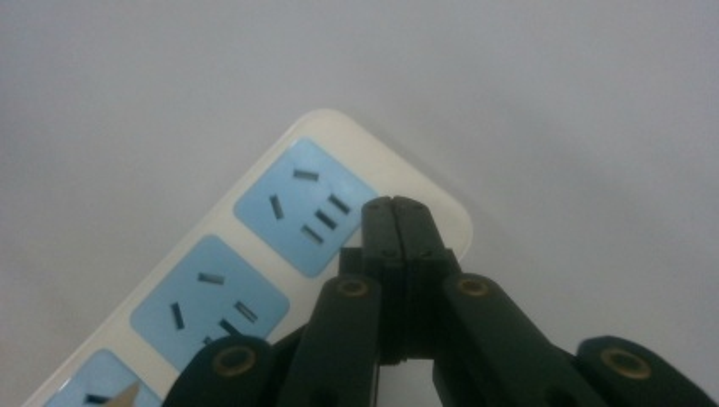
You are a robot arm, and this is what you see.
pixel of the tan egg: No tan egg in view
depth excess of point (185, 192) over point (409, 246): 6 cm
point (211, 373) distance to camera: 5 cm
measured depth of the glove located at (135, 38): Not in frame
